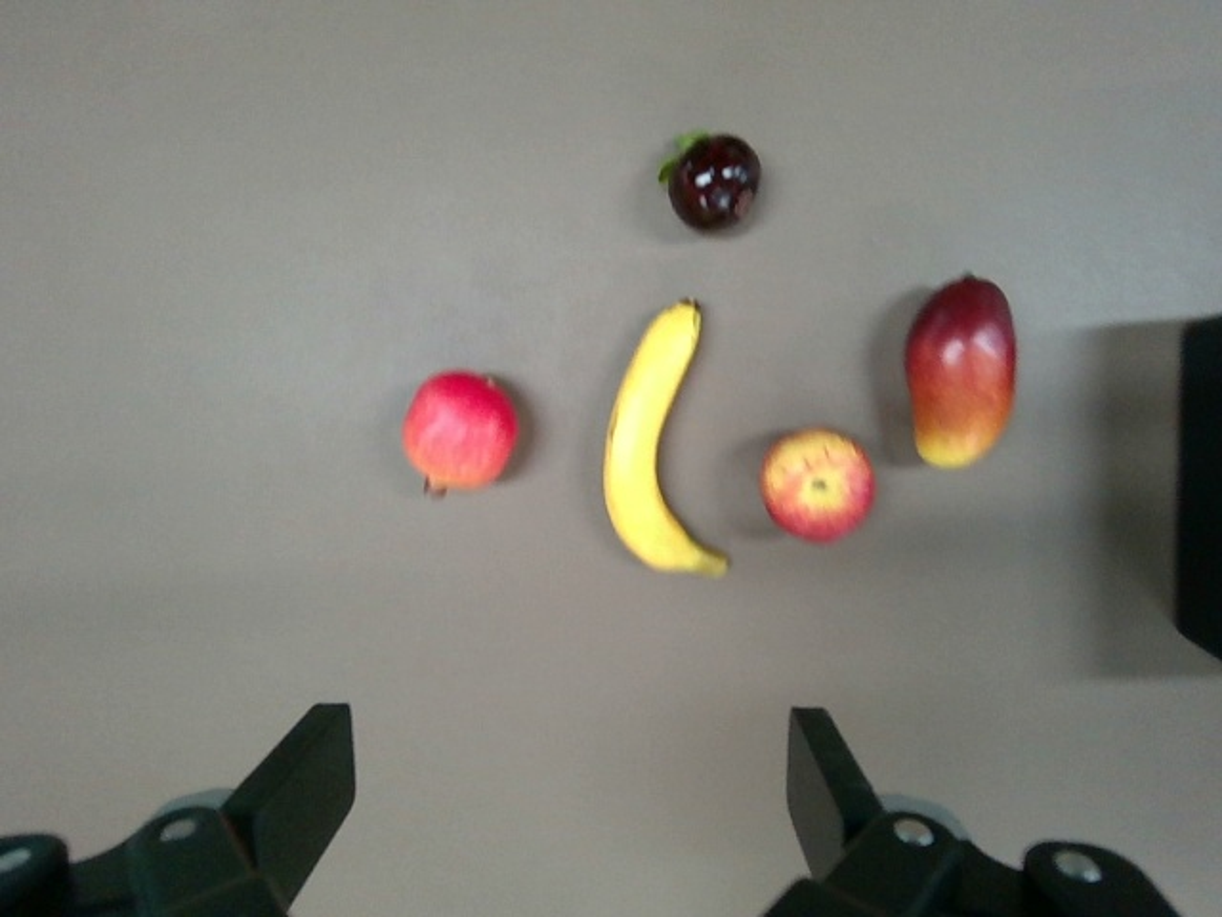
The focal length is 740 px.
Is a leftward move in the image the correct choice for getting from the oblong red-yellow mango-like fruit at <961, 352> to the dark purple fruit at <711, 180>? Answer in JSON.

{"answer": "yes"}

To shift a digital zoom from framing the oblong red-yellow mango-like fruit at <961, 352> to framing the banana, which horizontal direction must the view pan in the image, left or right? Answer in JSON.

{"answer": "left"}

To slide the apple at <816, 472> to the horizontal centre of the photo, which way should it move, right or left? Answer in JSON.

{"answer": "left"}

